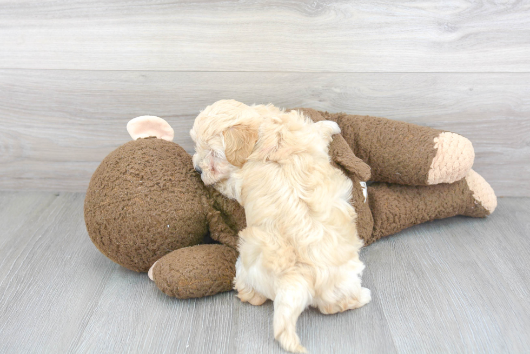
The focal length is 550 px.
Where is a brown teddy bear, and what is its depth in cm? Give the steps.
Position in the image: (188, 212)
Edges: (87, 221), (480, 176)
Size in pixels = sqrt((480 - 87)**2 + (221 - 176)**2) = 396 px
Actual size ~ 47.0 cm
Depth = focal length * actual size / size in pixels = 550 * 47.0 / 396 = 65.3 cm
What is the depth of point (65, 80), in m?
0.772
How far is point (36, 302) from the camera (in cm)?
61.6
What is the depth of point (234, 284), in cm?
61.4
